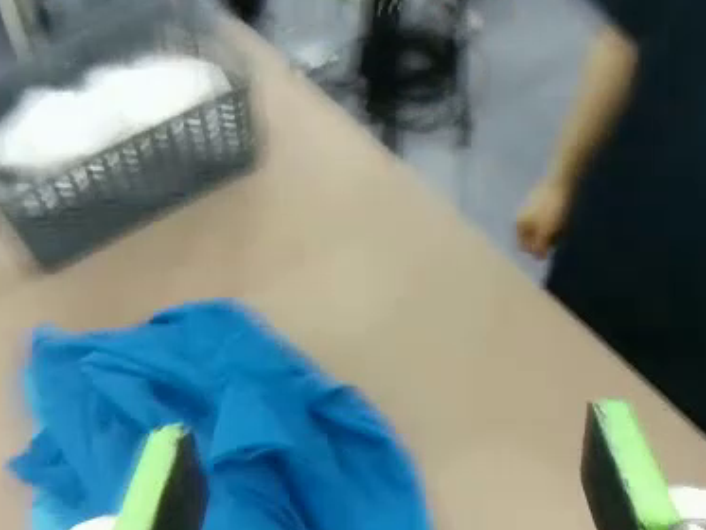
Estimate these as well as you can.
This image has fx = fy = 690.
Which is the more faraway one, the surface at <672, 46> or the surface at <165, 245>? Tell me briefly. -> the surface at <165, 245>
Pick the farther one: the surface at <252, 279> or the surface at <373, 481>. Tell me briefly. -> the surface at <252, 279>
Camera distance of the surface at <676, 226>? Tell me briefly. -> 61.8 cm, roughly.
Estimate depth: the surface at <665, 337>. Tell me briefly. -> Somewhere near 69.6 cm.
Compute the depth of the surface at <451, 17> in camera coordinates. Answer in a sentence. -> I'd estimate 230.3 cm.
Judging from the image, how far is the surface at <672, 46> from the surface at <676, 226>? Tell me briefly. -> Roughly 17.6 cm in a straight line.
